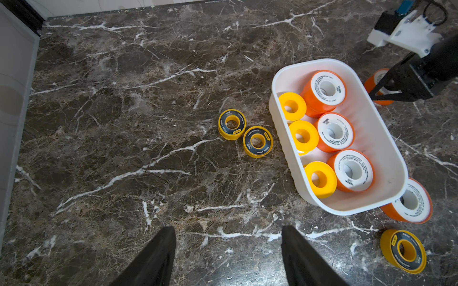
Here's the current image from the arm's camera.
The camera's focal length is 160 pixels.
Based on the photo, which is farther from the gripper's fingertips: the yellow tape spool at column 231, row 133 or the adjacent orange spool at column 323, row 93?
the adjacent orange spool
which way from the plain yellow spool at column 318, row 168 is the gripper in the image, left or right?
left
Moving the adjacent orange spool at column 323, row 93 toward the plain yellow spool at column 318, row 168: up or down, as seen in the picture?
down
